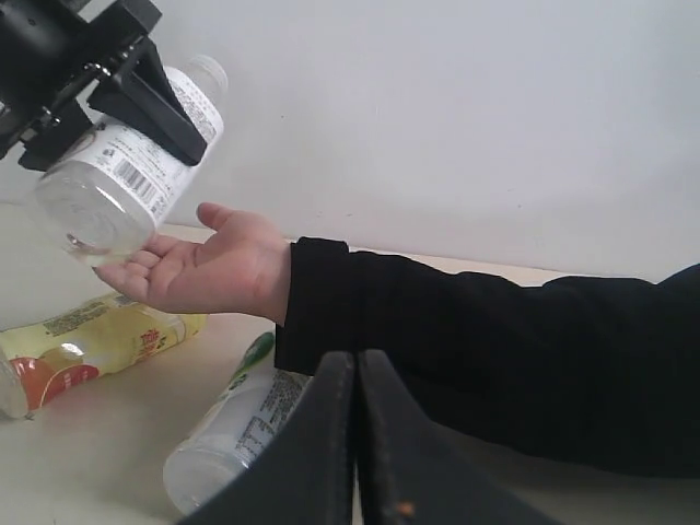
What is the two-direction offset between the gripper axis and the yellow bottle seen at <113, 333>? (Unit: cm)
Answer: left 18.8 cm; down 14.9 cm
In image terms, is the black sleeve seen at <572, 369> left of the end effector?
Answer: no
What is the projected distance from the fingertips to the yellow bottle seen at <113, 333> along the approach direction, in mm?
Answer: 286 mm
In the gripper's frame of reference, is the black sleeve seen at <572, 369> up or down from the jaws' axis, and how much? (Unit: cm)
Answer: down 9.9 cm
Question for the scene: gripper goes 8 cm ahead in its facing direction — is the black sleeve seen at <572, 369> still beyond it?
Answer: yes
